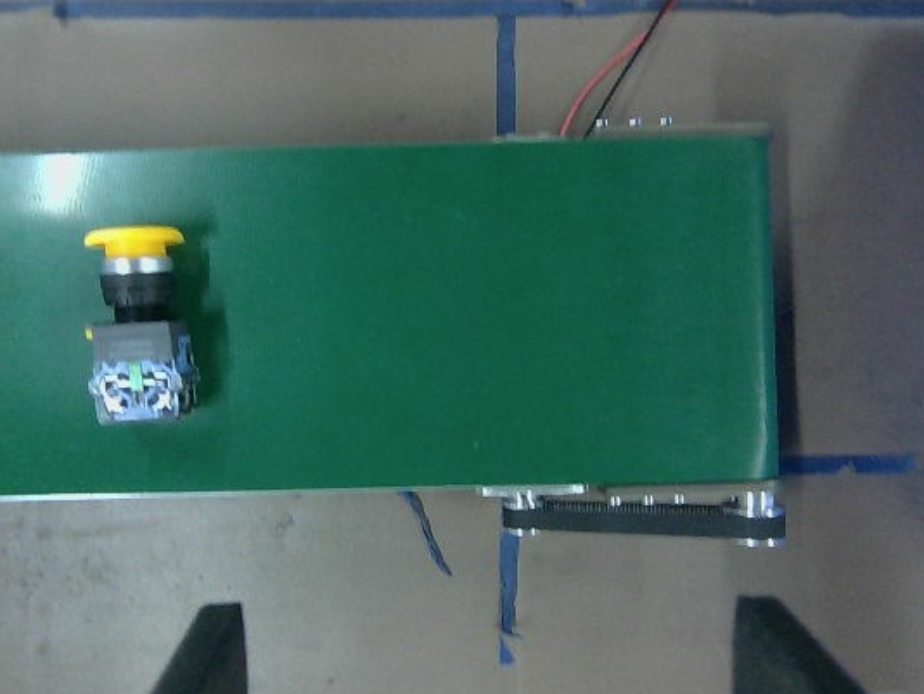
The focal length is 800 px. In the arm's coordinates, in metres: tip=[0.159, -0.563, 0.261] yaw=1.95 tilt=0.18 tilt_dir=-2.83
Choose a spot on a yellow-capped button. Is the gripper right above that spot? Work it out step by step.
Yellow-capped button: pixel (135, 241)
Spot straight below the gripper: (450, 489)
Error right in the image ≈ -0.132 m
Error up in the image ≈ 0.109 m
Image right, in the arm's axes = (cos(yaw), sin(yaw)) = (cos(1.95), sin(1.95)) = (-0.370, 0.929)
Image up, in the arm's axes = (-sin(yaw), cos(yaw)) = (-0.929, -0.370)
Move = error right × image right + error up × image up = -0.132 × (-0.370, 0.929) + 0.109 × (-0.929, -0.370) = (-0.052, -0.163) m
Target = tip + move = (0.159, -0.563) + (-0.052, -0.163) = (0.107, -0.726) m
Length of the move = √((-0.052)² + (-0.163)²) = 0.171 m
Lined up (within 0.02 m)? 0.171 ≥ 0.02, so no
